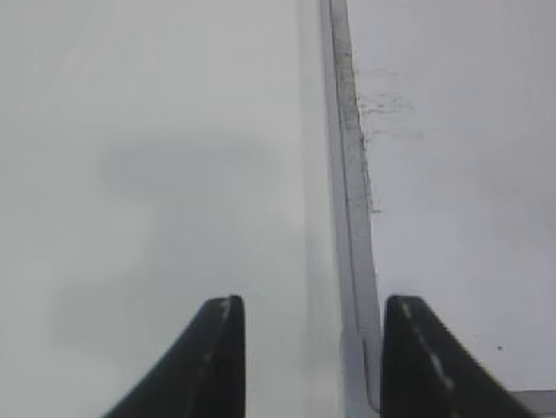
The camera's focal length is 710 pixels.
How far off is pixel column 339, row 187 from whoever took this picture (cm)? 38.3cm
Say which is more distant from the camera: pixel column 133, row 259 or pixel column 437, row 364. pixel column 133, row 259
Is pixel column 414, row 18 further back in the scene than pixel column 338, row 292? yes
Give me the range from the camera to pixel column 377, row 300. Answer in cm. 34.2cm
